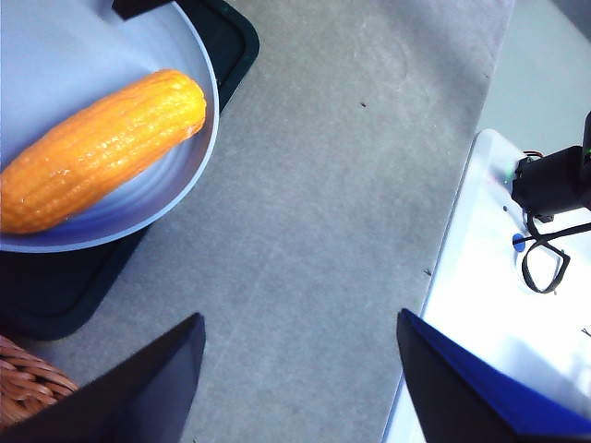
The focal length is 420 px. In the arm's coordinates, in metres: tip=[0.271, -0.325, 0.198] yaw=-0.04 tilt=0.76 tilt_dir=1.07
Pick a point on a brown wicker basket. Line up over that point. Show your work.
Brown wicker basket: pixel (31, 385)
Where the gripper would land: (201, 340)
Error right in the image ≈ -0.083 m
Error up in the image ≈ -0.021 m
Image right, in the arm's axes = (cos(yaw), sin(yaw)) = (cos(-0.04), sin(-0.04)) = (0.999, -0.040)
Image up, in the arm's axes = (-sin(yaw), cos(yaw)) = (0.040, 0.999)
Move = error right · image right + error up · image up = -0.083 · (0.999, -0.040) + (-0.021) · (0.040, 0.999) = (-0.084, -0.018) m
Goal = tip + move = (0.271, -0.325) + (-0.084, -0.018) = (0.187, -0.343) m
Length of the move = √((-0.084)² + (-0.018)²) = 0.086 m
Already lined up (within 0.02 m)? 0.086 ≥ 0.02, so no
